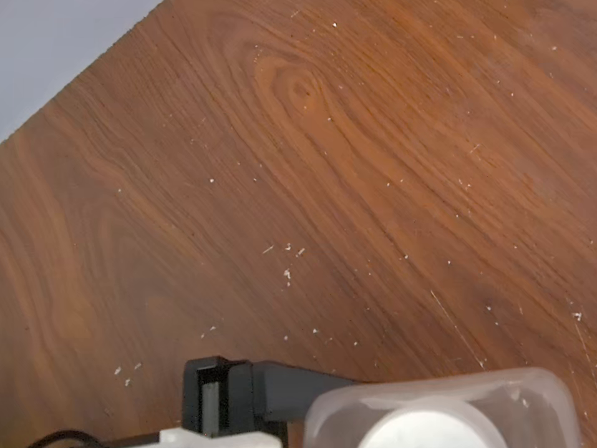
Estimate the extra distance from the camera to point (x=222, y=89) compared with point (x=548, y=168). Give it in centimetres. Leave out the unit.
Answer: 13.2
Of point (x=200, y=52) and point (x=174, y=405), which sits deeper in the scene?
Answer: point (x=200, y=52)
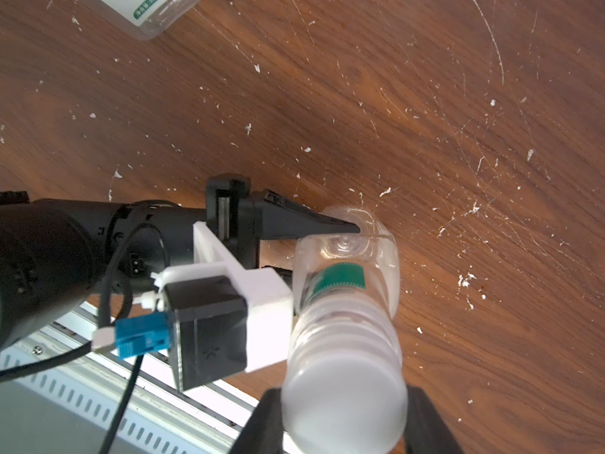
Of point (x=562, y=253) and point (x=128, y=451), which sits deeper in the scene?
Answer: point (x=128, y=451)
